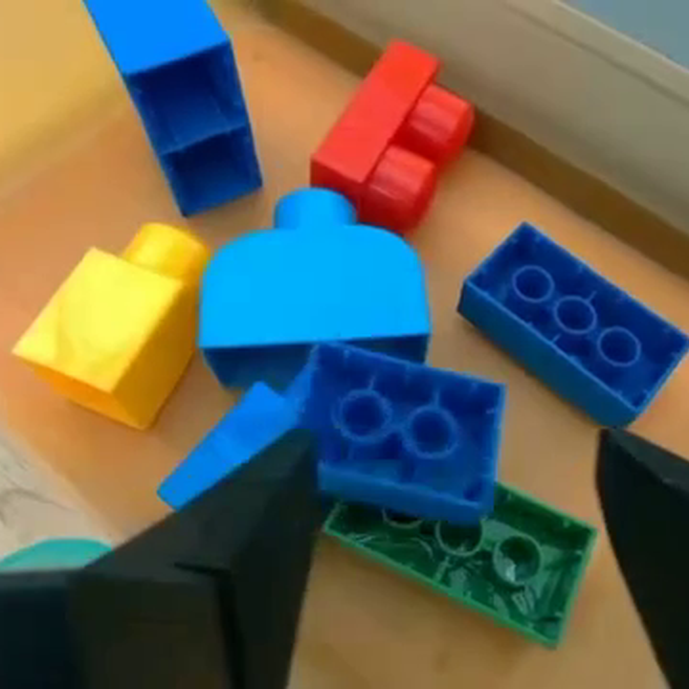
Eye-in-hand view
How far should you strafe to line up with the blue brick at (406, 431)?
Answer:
left 1.0 cm
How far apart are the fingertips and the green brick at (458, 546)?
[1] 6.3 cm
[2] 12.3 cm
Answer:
1
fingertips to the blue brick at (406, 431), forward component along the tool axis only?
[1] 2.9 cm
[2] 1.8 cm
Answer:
1
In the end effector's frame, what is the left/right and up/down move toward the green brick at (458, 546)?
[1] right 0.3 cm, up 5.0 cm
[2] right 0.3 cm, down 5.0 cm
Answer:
2
